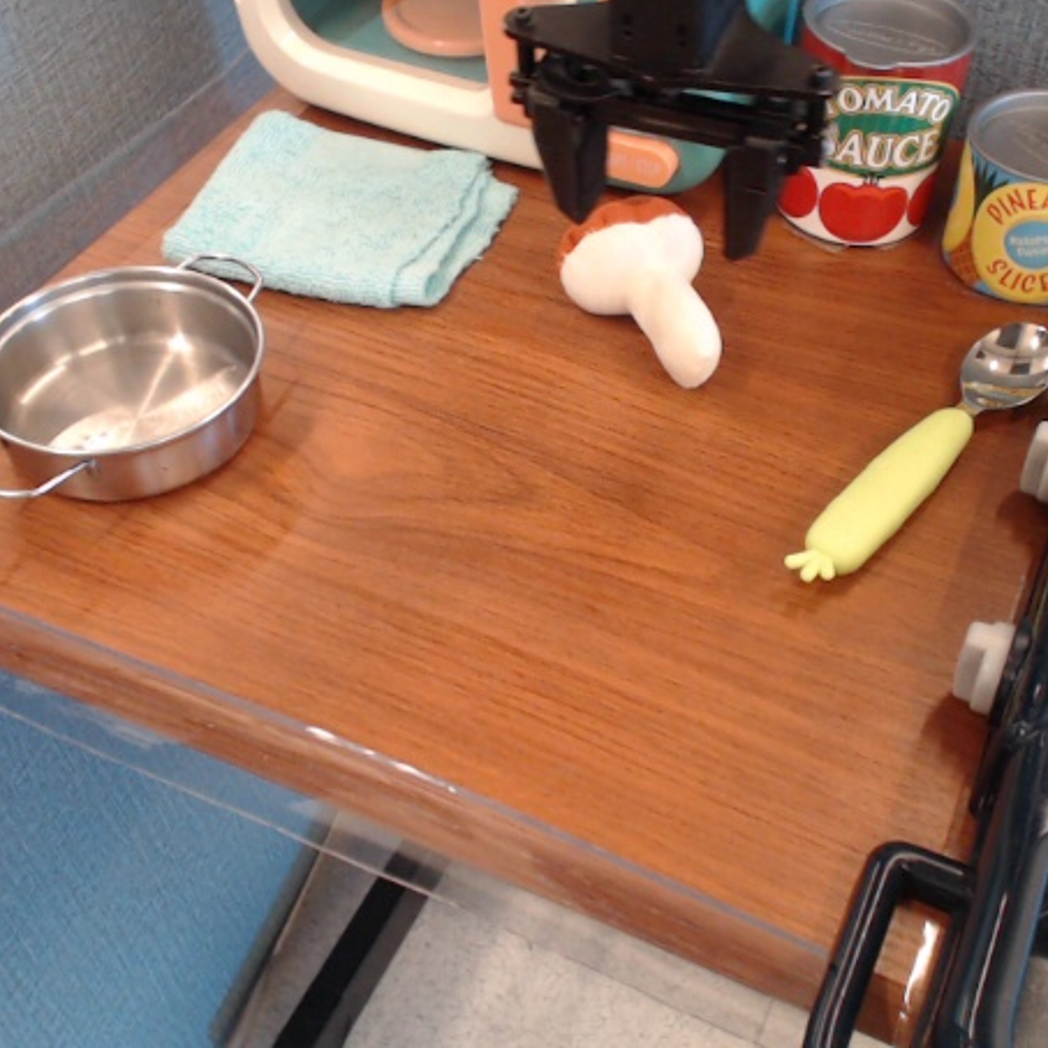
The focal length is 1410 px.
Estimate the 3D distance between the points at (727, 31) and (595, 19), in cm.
4.0
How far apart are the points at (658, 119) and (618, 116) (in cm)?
1.3
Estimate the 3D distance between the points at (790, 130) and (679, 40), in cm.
4.4
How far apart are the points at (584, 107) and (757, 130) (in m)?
0.057
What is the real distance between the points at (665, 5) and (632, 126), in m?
0.052
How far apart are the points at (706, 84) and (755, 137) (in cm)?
2.1
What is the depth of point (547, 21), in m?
0.419
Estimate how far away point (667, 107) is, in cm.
42.2
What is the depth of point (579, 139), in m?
0.439
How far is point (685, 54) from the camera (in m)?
0.394
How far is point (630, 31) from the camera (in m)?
0.395
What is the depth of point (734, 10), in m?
0.415
